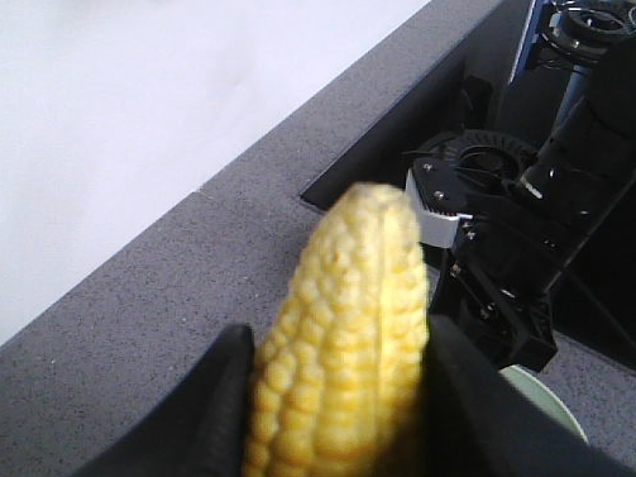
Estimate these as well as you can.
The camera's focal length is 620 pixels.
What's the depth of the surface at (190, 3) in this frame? Approximately 577 mm.
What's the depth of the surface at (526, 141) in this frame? Approximately 759 mm.
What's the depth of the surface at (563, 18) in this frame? Approximately 911 mm.
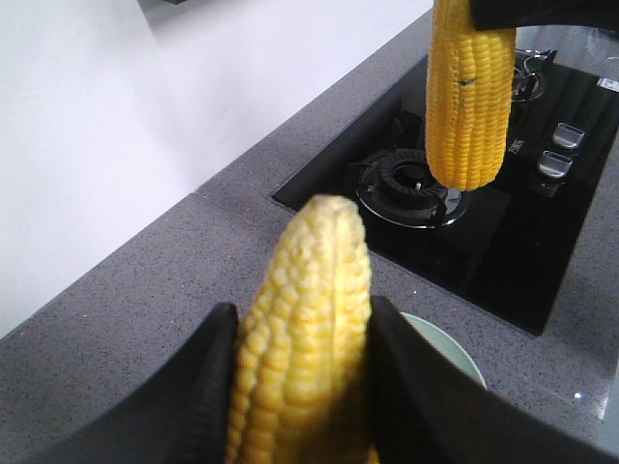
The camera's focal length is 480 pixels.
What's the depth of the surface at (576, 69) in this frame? Approximately 1006 mm.
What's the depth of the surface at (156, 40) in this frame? Approximately 556 mm.
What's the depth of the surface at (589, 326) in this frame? Approximately 571 mm.
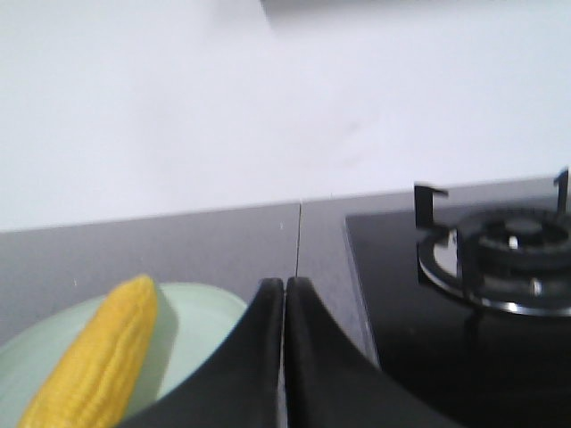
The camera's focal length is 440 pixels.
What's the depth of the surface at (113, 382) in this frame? Approximately 269 mm.
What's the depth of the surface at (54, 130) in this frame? Approximately 669 mm.
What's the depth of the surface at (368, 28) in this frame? Approximately 605 mm.
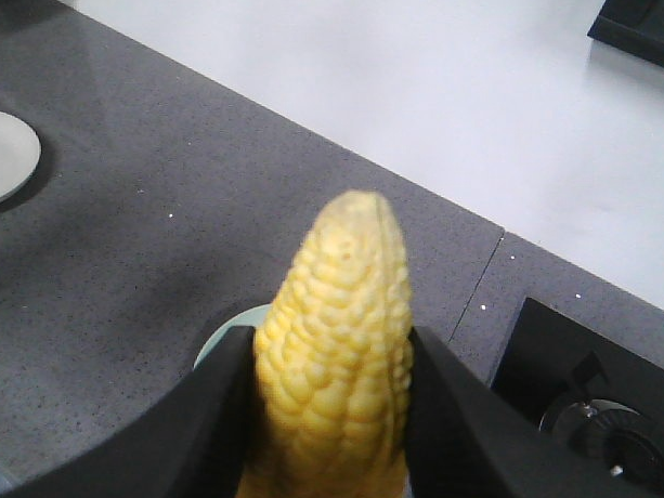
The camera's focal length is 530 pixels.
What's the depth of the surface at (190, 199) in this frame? Approximately 713 mm.
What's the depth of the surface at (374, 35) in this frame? Approximately 710 mm.
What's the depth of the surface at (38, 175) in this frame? Approximately 698 mm.
